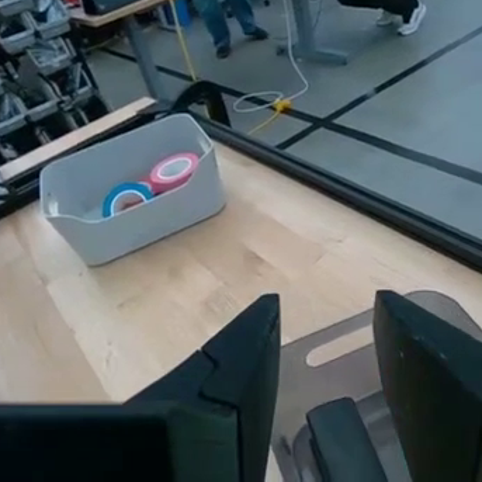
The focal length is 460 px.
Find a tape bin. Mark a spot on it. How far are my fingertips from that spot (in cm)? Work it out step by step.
Where the fingertips would meet: pixel (325, 310), depth ≈ 10.9 cm
Tape bin: pixel (80, 177), depth ≈ 57.3 cm
Forward = object depth − fingertip depth = 57.3 − 10.9 = 46.4 cm
Right of the fingertips ≈ -26.4 cm
Down from the fingertips ≈ -8.8 cm
Straight-line distance = √(forward² + right² + down²) = √(46.4² + (-26.4)² + (-8.8)²) = 54.1 cm
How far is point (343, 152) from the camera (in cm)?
221.1
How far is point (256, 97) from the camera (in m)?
2.935
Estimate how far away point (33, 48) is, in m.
1.976
